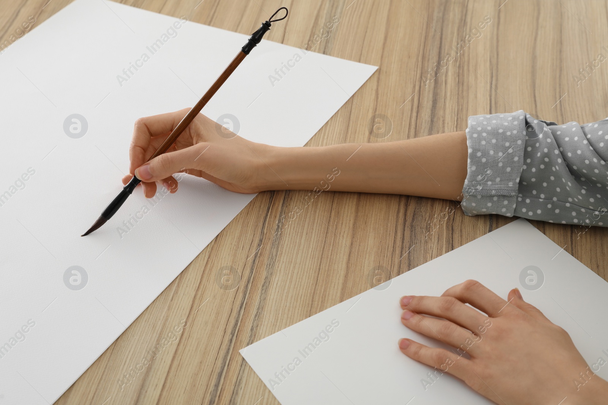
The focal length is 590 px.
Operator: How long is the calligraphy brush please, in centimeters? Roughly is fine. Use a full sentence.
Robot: The span of the calligraphy brush along its longest direction is 28 centimetres.
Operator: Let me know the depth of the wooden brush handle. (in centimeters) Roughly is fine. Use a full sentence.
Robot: Measured from the camera, the wooden brush handle is 54 centimetres away.
